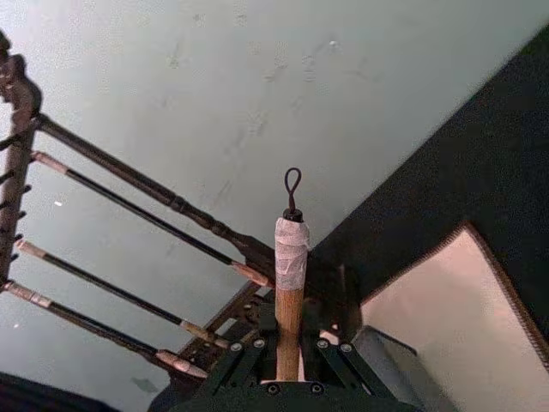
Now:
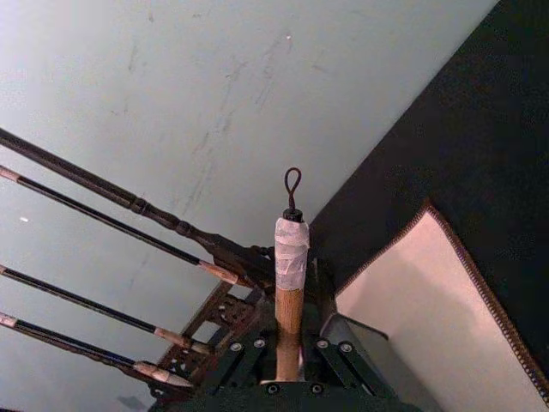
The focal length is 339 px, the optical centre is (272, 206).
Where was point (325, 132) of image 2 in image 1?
[360, 138]
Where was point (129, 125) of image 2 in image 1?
[167, 120]
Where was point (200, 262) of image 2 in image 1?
[232, 262]
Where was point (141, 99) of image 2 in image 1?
[180, 95]
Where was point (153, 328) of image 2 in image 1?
[179, 320]
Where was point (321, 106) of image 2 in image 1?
[358, 113]
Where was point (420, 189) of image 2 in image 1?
[458, 205]
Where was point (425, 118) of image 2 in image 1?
[466, 132]
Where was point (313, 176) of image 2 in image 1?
[344, 181]
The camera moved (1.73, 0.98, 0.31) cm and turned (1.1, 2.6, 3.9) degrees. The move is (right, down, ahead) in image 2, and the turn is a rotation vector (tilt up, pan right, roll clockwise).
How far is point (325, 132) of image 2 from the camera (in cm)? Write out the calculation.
In image 1: (360, 138)
Lens distortion: small
Corrected for the turn = (360, 138) rotated by (-1.1, -2.6, -3.9) degrees = (339, 140)
Shift in x = 339 − 325 = 14 px
Pixels from centre = 339 − 272 = 67 px
Depth = (focal length × move right − pixels from centre × move ahead) ÷ shift = (339 × 1.73 − 67 × 0.31) ÷ 14 = (586.47 − 20.77) ÷ 14 = 565.7 ÷ 14 = 40.4 cm
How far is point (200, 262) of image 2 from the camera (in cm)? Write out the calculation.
In image 1: (232, 262)
Lens distortion: small
Corrected for the turn = (232, 262) rotated by (-1.1, -2.6, -3.9) degrees = (220, 272)
Shift in x = 220 − 200 = 20 px
Pixels from centre = 220 − 272 = -52 px
Depth = (focal length × move right − pixels from centre × move ahead) ÷ shift = (339 × 1.73 − (-52) × 0.31) ÷ 20 = (586.47 − (-16.12)) ÷ 20 = 602.59 ÷ 20 = 30.1 cm
